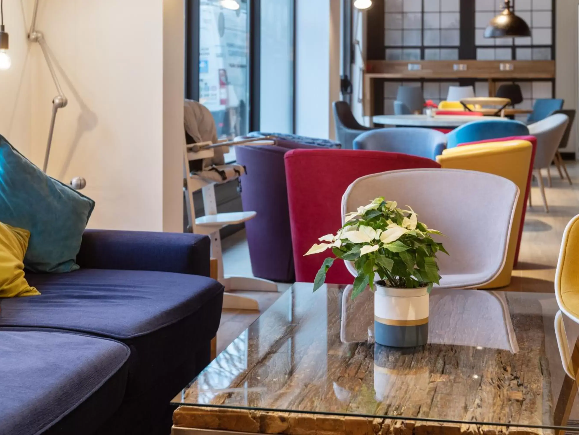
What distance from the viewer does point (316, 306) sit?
194 cm

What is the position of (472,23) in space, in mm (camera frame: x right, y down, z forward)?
(2983, -3162, 11960)

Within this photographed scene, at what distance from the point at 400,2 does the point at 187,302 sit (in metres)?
10.9

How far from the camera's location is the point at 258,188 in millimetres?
4135

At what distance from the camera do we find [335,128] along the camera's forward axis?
828 centimetres

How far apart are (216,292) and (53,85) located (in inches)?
61.6

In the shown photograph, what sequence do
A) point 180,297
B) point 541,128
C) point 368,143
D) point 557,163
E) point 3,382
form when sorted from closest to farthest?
point 3,382
point 180,297
point 368,143
point 541,128
point 557,163

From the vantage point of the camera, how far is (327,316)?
1.84m

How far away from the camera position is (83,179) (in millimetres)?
3309

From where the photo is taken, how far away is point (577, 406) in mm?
1264

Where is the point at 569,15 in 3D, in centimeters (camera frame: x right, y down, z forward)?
(444, -319, 1162)

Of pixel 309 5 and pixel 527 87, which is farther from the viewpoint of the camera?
pixel 527 87

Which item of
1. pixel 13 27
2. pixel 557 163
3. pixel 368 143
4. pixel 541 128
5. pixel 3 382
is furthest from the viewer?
pixel 557 163

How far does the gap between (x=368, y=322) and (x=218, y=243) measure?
84.1 inches

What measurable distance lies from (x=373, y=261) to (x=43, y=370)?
721 mm

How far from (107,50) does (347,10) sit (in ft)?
25.5

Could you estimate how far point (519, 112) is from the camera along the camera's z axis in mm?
9554

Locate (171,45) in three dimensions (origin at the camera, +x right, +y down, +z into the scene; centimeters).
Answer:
(-54, -79, 335)

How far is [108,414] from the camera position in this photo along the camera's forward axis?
1669 millimetres

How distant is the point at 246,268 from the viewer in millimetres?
4654

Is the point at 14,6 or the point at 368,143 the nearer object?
the point at 14,6

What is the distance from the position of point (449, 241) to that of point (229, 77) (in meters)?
3.84
